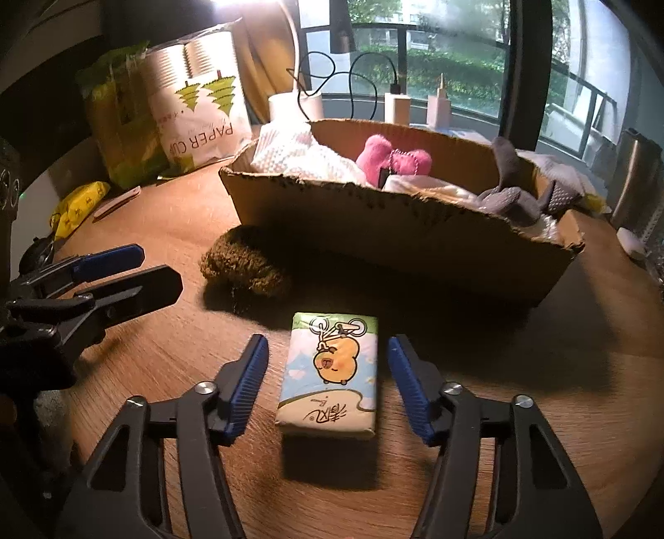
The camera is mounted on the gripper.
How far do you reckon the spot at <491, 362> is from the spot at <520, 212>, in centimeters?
~10 cm.

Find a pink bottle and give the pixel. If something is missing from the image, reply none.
none

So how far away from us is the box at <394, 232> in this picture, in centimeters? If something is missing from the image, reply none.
~15 cm.

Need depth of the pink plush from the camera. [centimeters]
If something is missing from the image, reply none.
~21 cm.

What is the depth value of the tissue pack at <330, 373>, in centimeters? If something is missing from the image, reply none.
~11 cm.

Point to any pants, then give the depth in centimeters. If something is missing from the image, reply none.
none

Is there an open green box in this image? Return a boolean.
False

